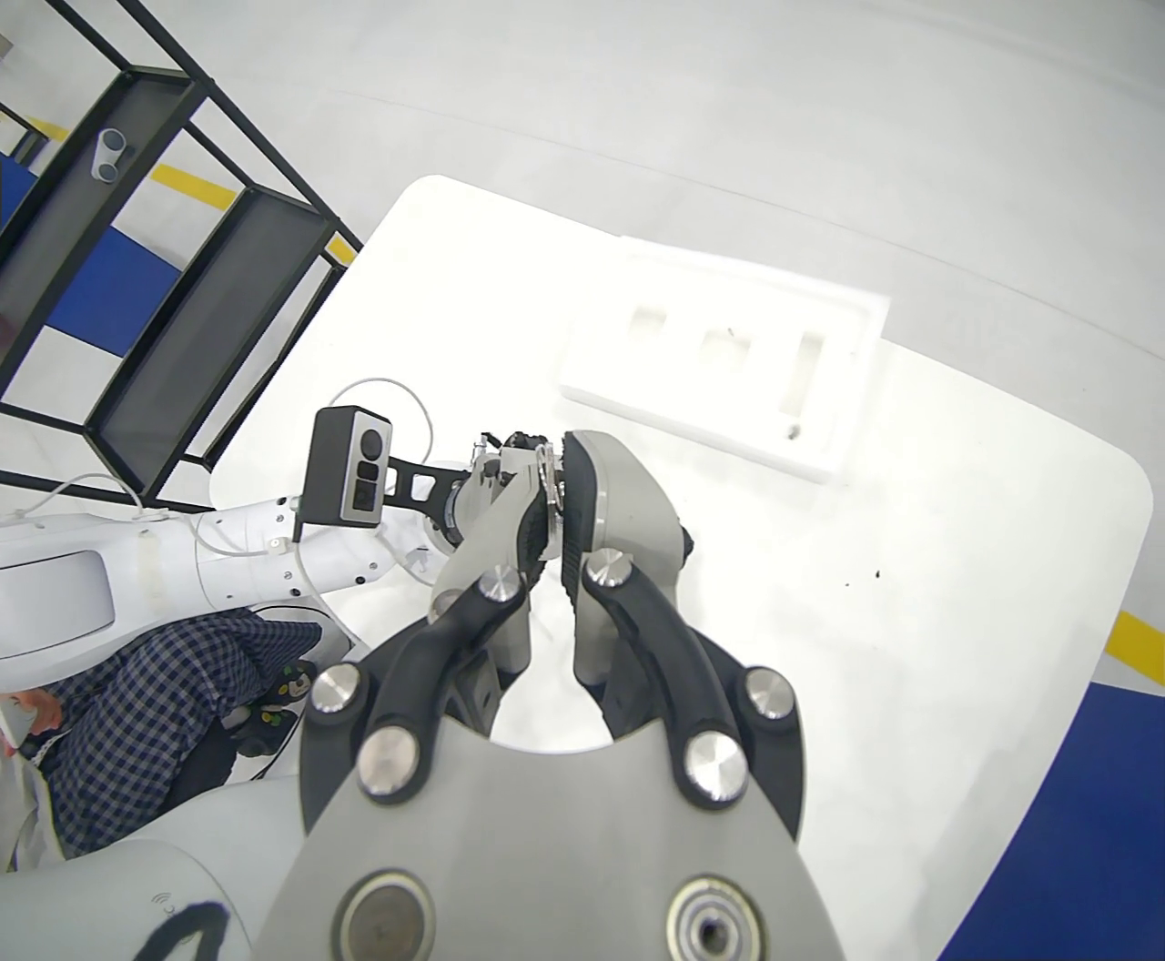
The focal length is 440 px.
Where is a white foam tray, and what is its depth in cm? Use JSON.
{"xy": [742, 359], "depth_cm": 46.3}
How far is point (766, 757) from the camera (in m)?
0.06
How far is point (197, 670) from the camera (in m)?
0.66
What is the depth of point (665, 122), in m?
1.30
